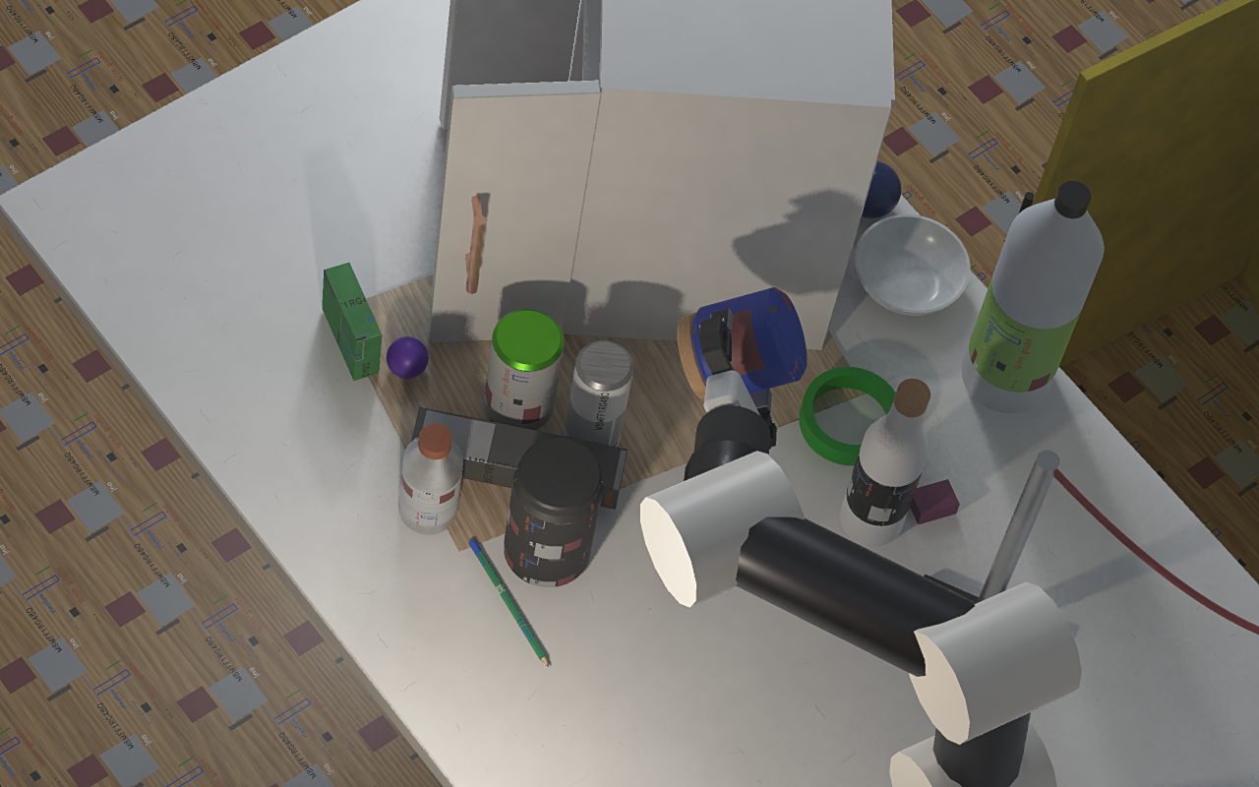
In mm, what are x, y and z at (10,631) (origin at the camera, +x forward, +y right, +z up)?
(4092, -734, -282)

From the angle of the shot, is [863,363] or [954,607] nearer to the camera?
[954,607]

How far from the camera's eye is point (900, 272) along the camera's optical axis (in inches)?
132.60

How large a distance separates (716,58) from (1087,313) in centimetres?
144.6

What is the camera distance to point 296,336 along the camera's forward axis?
3.266 meters

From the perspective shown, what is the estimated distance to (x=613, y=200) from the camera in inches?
121.93

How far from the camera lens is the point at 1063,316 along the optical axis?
3.158 meters

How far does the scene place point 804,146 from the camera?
3.021 m

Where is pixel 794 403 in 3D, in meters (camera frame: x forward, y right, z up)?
(3.282, 0.157, -0.010)

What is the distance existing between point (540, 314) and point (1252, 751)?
2.500 feet

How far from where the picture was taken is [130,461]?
422.3 centimetres

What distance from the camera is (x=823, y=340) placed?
10.830ft

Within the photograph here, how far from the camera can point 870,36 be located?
300.6cm

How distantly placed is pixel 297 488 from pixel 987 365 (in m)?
0.657

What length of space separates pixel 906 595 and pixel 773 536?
12.1 centimetres

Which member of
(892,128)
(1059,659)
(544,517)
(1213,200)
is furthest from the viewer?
(892,128)

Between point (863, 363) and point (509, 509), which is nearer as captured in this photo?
point (509, 509)
